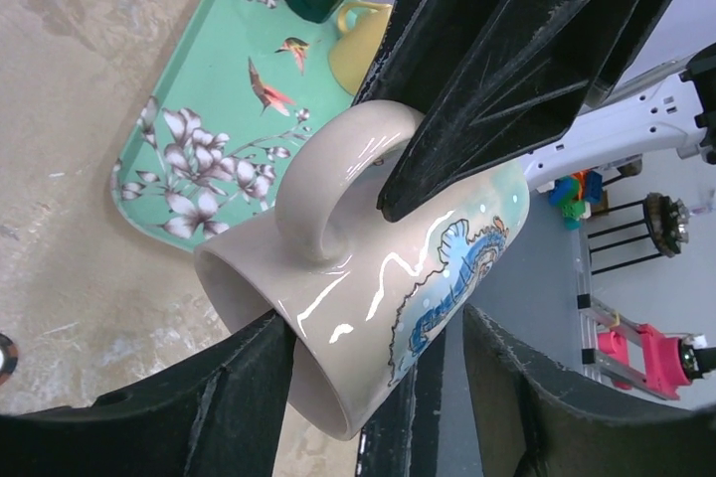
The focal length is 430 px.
Relative to the gripper, how far over to the left or right is the white mug? -> 0.3cm left
How far forward must the end effector still travel before its fingertips draw level with the tray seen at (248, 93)? -> 33.6cm
If I'm looking through this camera, how far away is the white mug? -> 13.4cm
Gripper aimed at the handle seen at (376, 124), within 4.1cm? -> no
Could you estimate how far the handle seen at (376, 124) is from the camera? -> 11.7cm
quick check: the tray left or right of the tool tip -> left
